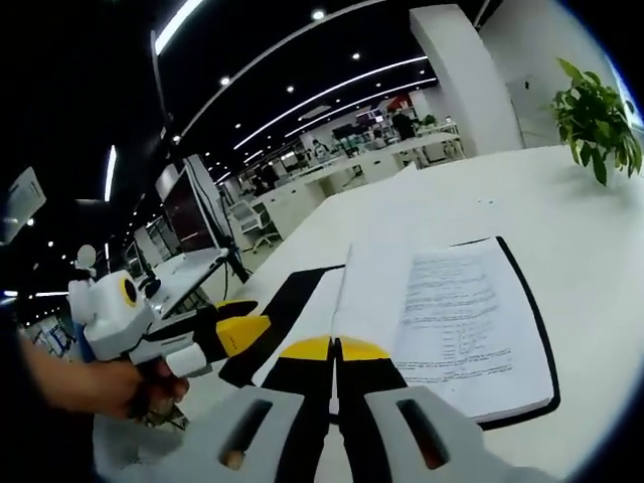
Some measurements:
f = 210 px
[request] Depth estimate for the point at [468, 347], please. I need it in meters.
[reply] Approximately 0.177 m.
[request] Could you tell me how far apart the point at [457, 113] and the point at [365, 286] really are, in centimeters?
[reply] approx 295.4 cm
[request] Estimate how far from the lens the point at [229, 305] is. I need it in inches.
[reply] Around 7.9 in.
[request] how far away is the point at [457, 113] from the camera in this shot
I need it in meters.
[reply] About 2.023 m.
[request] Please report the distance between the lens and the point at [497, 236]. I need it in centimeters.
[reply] Depth: 30.8 cm.
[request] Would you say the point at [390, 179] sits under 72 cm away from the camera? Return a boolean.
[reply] false
